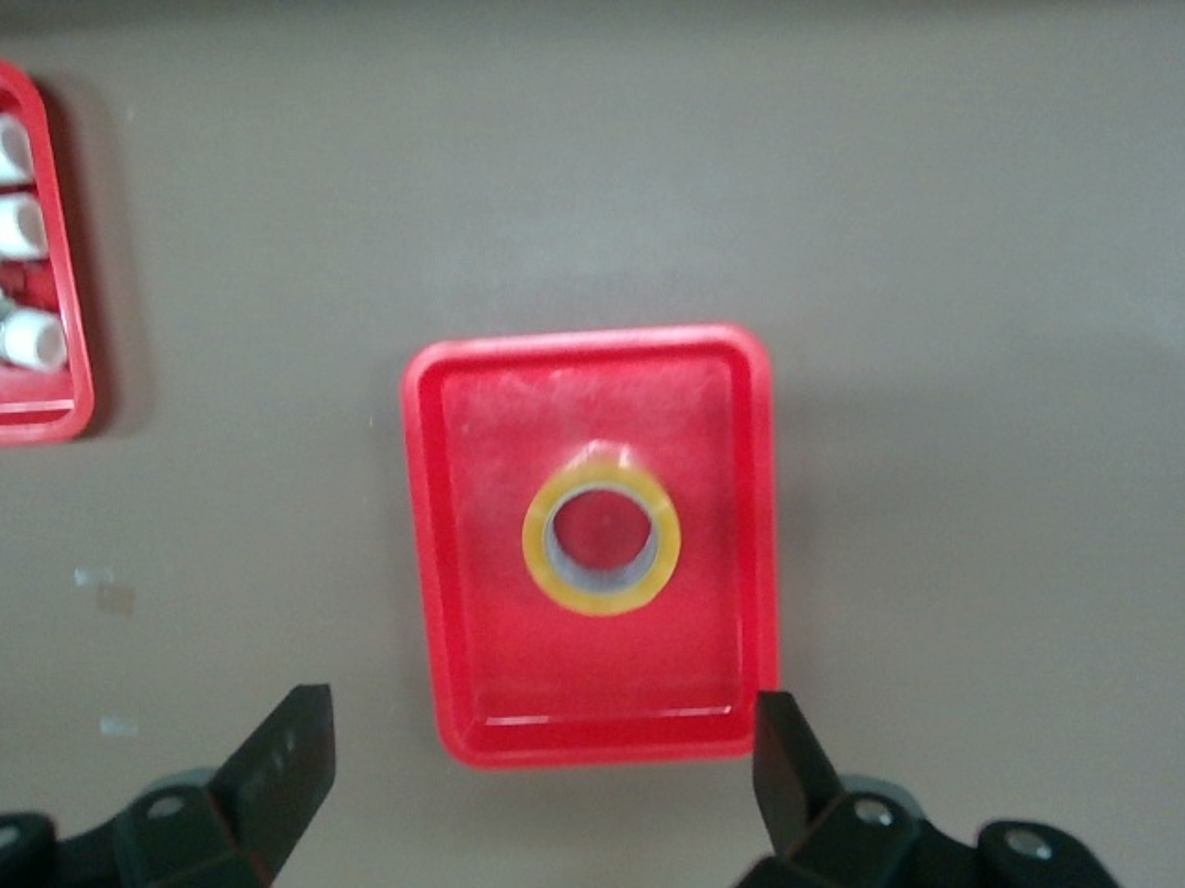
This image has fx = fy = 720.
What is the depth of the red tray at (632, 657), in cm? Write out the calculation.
Actual size ~ 33.0 cm
Opposite edges: (584, 334), (608, 760)
Size in the image = sqrt((608 - 584)**2 + (760 - 334)**2) = 427 px
Distance from the camera = focal length * actual size / size in the image = 720 * 33.0 / 427 = 55.6 cm
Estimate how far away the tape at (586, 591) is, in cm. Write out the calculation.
Actual size ~ 11.2 cm
Opposite edges: (539, 490), (665, 584)
Size in the image = sqrt((665 - 539)**2 + (584 - 490)**2) = 157 px
Distance from the camera = focal length * actual size / size in the image = 720 * 11.2 / 157 = 51.4 cm
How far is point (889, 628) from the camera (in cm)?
56.8
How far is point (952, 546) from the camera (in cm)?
55.6
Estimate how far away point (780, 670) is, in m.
0.575
